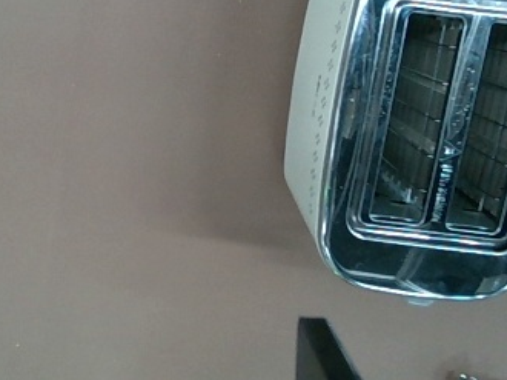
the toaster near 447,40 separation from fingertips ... 30.9 cm.
